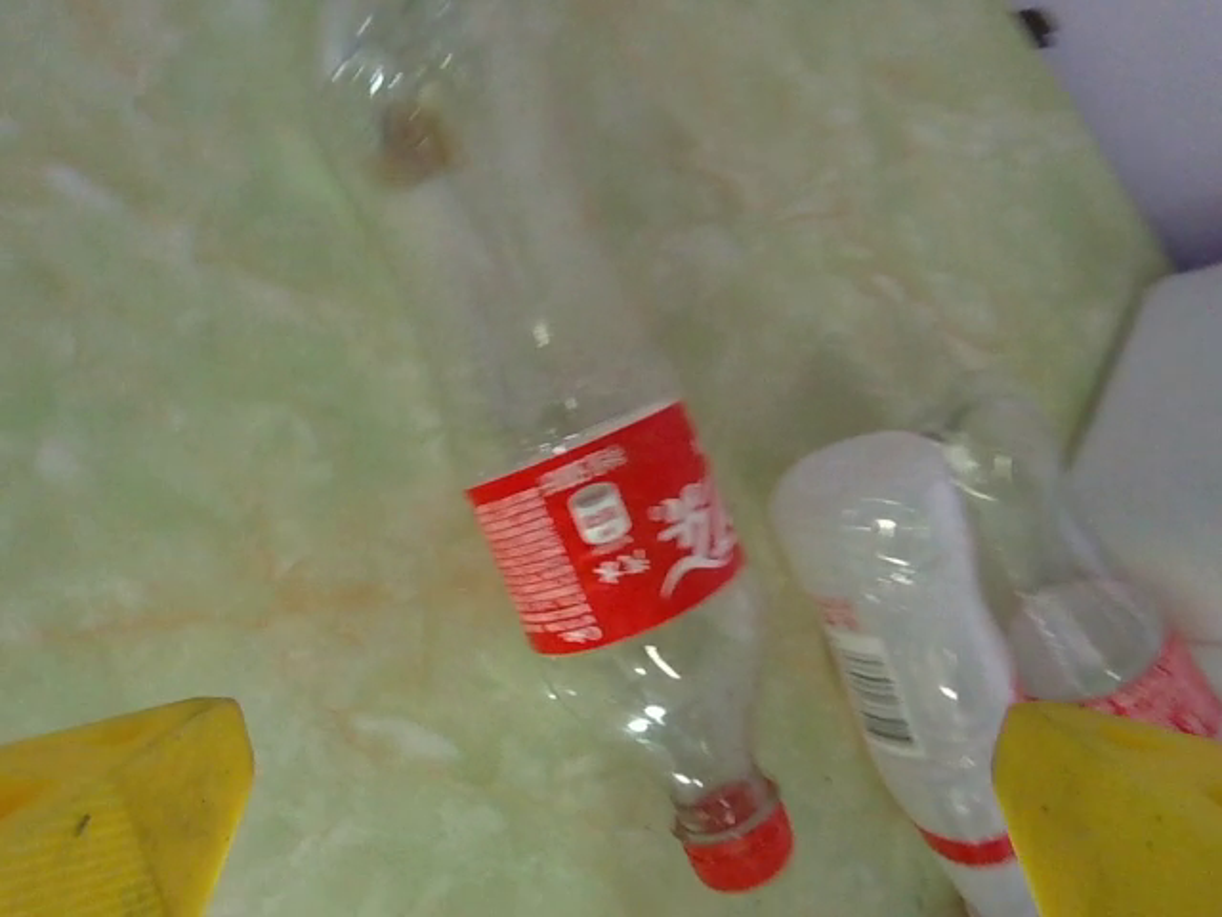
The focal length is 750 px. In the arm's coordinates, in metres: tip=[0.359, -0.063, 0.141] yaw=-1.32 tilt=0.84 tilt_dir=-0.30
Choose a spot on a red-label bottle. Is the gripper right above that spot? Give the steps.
Red-label bottle: at (602, 524)
Where the gripper would land: (388, 636)
Gap right in the picture ≈ 0.033 m
Gap up in the picture ≈ 0.028 m
Picture right, in the arm's axes = (cos(yaw), sin(yaw)) = (cos(-1.32), sin(-1.32)) = (0.248, -0.969)
Picture up, in the arm's axes = (-sin(yaw), cos(yaw)) = (0.969, 0.248)
Move = gap right × picture right + gap up × picture up = 0.033 × (0.248, -0.969) + 0.028 × (0.969, 0.248) = (0.035, -0.025) m
Target = tip + move = (0.359, -0.063) + (0.035, -0.025) = (0.394, -0.088) m
Length of the move = √(0.035² + (-0.025)²) = 0.043 m
Lined up (within 0.02 m)? 0.043 ≥ 0.02, so no
